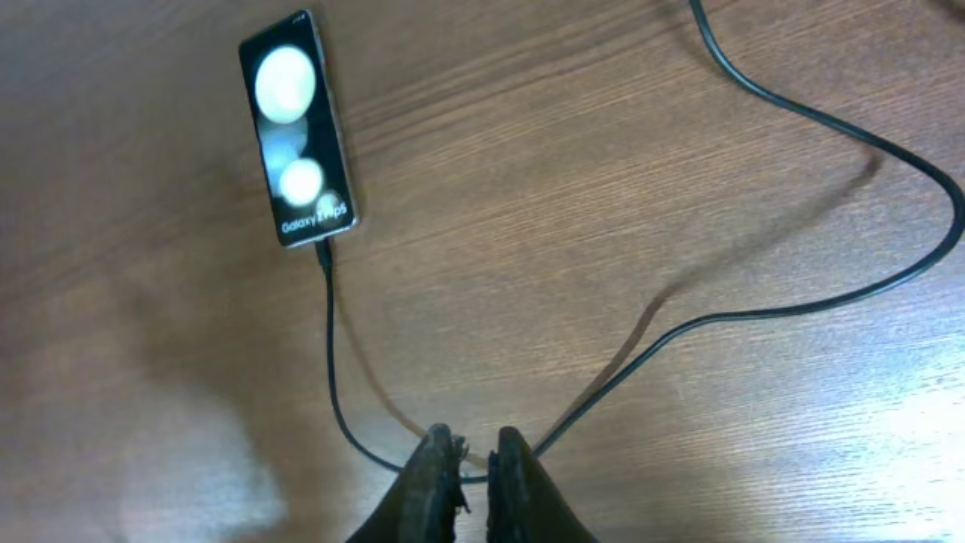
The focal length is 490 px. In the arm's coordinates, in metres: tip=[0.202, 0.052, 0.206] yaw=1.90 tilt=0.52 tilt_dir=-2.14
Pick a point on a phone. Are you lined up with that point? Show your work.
Phone: at (282, 55)
Spot straight below the gripper: (600, 320)
Offset right in the image ≈ -0.233 m
Offset up in the image ≈ 0.187 m
Image right, in the arm's axes = (cos(yaw), sin(yaw)) = (cos(1.90), sin(1.90)) = (-0.323, 0.946)
Image up, in the arm's axes = (-sin(yaw), cos(yaw)) = (-0.946, -0.323)
Move = offset right × image right + offset up × image up = -0.233 × (-0.323, 0.946) + 0.187 × (-0.946, -0.323) = (-0.102, -0.281) m
Target = tip + move = (0.202, 0.052) + (-0.102, -0.281) = (0.100, -0.229) m
Length of the move = √((-0.102)² + (-0.281)²) = 0.299 m
Lined up (within 0.02 m)? 0.299 ≥ 0.02, so no
